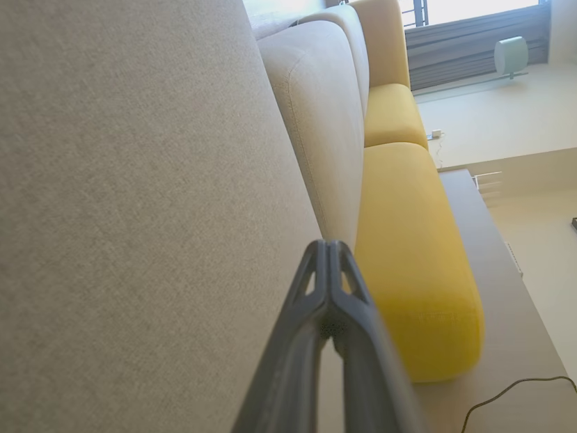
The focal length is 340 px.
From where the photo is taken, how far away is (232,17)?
32.3 cm

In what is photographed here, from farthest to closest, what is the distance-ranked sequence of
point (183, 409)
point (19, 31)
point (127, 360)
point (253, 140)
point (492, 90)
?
point (492, 90), point (253, 140), point (183, 409), point (127, 360), point (19, 31)

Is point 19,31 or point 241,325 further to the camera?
point 241,325

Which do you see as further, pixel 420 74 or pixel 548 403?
pixel 420 74

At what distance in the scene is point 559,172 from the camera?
6.150ft

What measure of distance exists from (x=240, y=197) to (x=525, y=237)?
1969 mm

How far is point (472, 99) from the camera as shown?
108.85 inches

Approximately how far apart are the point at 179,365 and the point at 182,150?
12.4 centimetres

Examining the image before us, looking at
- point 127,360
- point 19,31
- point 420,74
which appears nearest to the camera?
point 19,31

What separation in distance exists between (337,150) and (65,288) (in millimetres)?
726

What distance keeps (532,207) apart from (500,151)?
1.270 feet

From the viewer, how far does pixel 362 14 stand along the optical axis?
2491 mm

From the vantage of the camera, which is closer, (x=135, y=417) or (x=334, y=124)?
(x=135, y=417)

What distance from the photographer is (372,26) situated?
2500 mm

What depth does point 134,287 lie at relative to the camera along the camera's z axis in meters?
0.17

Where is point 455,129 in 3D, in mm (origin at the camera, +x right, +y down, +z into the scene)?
(1212, -629, 2335)

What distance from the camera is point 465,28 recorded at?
3114 mm

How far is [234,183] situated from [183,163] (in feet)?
0.19

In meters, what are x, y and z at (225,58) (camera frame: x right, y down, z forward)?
(-0.054, -0.135, 0.290)

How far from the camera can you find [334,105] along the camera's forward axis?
33.77 inches

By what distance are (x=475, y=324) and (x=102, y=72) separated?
2.955 ft

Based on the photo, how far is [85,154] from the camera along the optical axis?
158 millimetres

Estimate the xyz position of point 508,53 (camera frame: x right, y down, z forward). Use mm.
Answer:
(2084, -1552, 2925)
